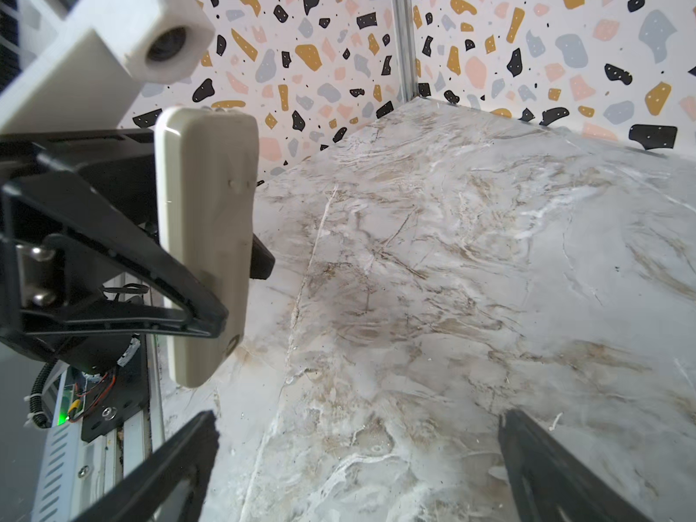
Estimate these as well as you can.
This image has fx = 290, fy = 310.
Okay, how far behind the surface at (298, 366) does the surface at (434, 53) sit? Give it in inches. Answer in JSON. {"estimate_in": 13.6}
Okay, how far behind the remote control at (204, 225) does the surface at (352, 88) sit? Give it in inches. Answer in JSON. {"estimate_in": 23.7}
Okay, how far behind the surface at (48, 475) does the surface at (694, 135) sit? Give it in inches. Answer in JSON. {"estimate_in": 2.4}
